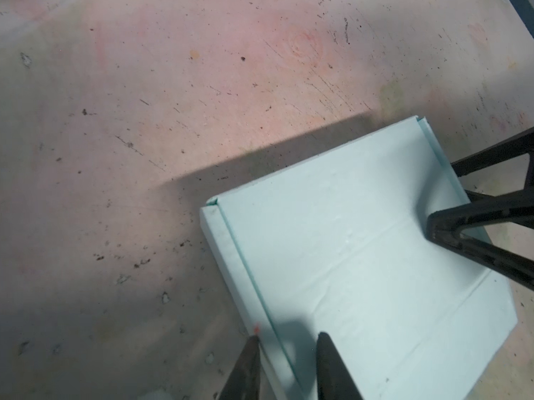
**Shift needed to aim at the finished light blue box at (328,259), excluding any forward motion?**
20 millimetres to the right, 18 millimetres up

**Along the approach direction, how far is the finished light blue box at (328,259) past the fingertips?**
27 millimetres

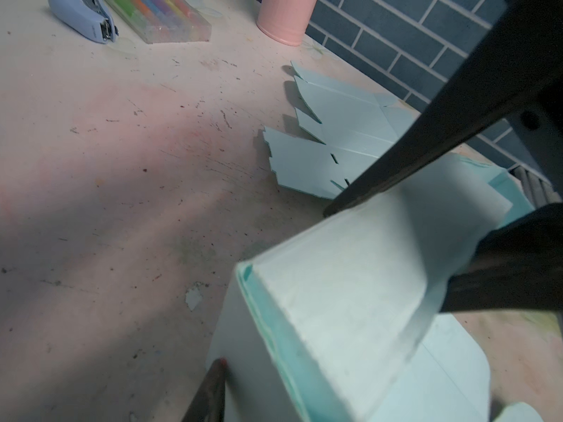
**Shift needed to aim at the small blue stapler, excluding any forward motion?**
172 millimetres to the left, 164 millimetres up

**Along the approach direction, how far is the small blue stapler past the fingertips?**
254 millimetres

